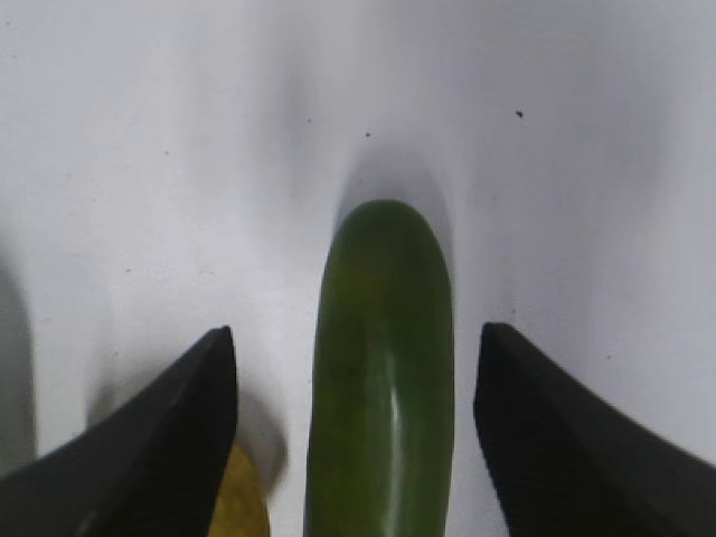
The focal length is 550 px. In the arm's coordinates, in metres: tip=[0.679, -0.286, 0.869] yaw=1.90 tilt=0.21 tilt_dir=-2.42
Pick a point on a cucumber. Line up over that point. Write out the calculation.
Cucumber: at (380, 382)
Spot straight below the gripper: (362, 315)
Gap right in the picture ≈ 0.005 m
Gap up in the picture ≈ -0.019 m
Picture right, in the arm's axes = (cos(yaw), sin(yaw)) = (cos(1.90), sin(1.90)) = (-0.323, 0.946)
Picture up, in the arm's axes = (-sin(yaw), cos(yaw)) = (-0.946, -0.323)
Move = gap right · picture right + gap up · picture up = 0.005 · (-0.323, 0.946) + (-0.019) · (-0.946, -0.323) = (0.016, 0.011) m
New position = tip + move = (0.679, -0.286) + (0.016, 0.011) = (0.695, -0.275) m
Distance to move = √(0.016² + 0.011²) = 0.019 m
Lined up already (within 0.02 m)? 0.019 < 0.02, so yes
